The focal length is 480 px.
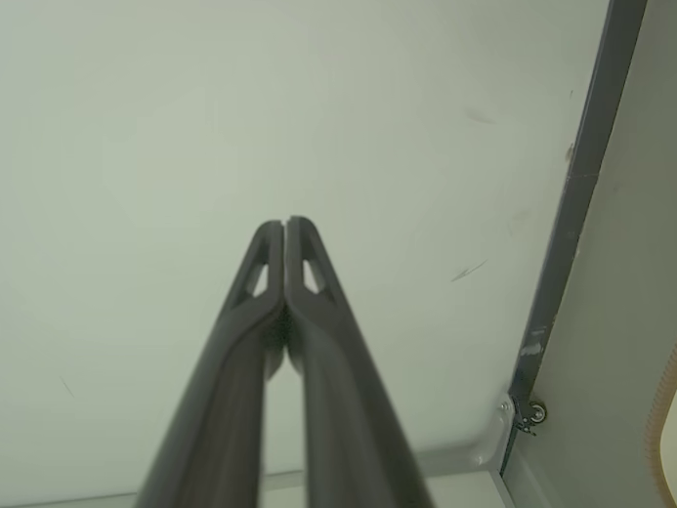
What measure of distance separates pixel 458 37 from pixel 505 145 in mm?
163

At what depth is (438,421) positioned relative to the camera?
1011mm

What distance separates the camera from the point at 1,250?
559 mm

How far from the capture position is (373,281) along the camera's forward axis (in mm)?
741

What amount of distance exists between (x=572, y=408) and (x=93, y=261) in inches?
30.85

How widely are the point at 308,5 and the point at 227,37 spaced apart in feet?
0.292

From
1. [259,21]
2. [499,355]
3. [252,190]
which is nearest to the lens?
[259,21]

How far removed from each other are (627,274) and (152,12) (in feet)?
2.159

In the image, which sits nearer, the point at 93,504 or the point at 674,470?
the point at 674,470

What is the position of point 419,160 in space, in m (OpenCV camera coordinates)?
(0.100, -0.119, 0.625)

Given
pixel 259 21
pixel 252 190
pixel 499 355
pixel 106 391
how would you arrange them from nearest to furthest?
pixel 259 21
pixel 252 190
pixel 106 391
pixel 499 355

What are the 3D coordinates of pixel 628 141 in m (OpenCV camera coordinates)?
(0.350, -0.139, 0.634)

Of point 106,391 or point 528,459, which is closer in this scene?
point 106,391

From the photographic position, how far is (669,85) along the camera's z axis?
1.838 feet

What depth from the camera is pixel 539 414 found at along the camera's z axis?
0.950 metres

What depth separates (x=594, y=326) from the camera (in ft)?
2.537

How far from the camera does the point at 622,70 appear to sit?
605mm

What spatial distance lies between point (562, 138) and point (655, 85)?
0.365 feet

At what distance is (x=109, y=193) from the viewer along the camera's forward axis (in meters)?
0.549

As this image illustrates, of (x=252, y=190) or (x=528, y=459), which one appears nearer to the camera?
(x=252, y=190)

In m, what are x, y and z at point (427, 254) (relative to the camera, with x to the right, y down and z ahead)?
(0.125, -0.001, 0.730)

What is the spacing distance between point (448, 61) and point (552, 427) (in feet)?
2.273

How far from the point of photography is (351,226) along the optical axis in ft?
2.186
